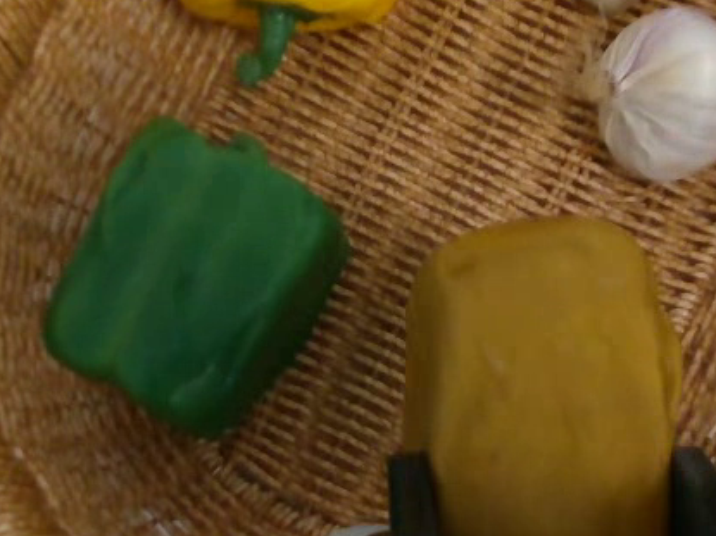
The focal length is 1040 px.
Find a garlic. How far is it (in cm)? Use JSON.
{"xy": [675, 87], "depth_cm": 29.5}
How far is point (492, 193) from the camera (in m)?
0.335
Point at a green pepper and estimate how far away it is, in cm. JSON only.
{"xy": [190, 276], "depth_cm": 27.7}
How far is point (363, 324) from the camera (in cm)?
33.2
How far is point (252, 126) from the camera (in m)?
0.343
